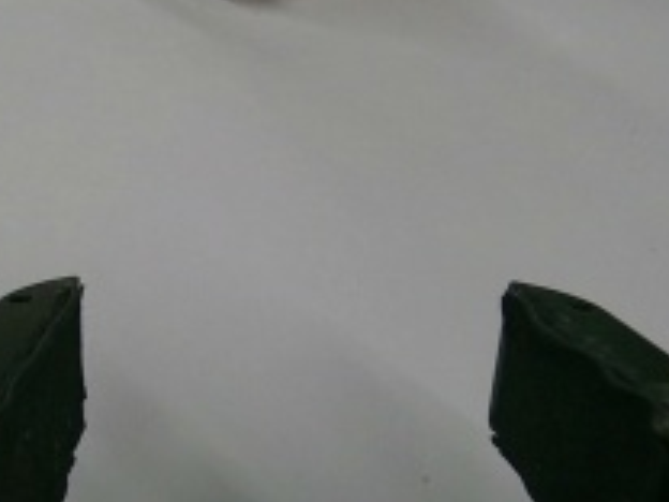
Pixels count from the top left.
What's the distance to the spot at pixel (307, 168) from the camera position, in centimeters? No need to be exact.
Approx. 21 centimeters.
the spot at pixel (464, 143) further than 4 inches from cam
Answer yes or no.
Yes.
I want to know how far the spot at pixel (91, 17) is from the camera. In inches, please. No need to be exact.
Approx. 10 inches.
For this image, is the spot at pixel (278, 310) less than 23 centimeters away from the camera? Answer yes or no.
Yes.
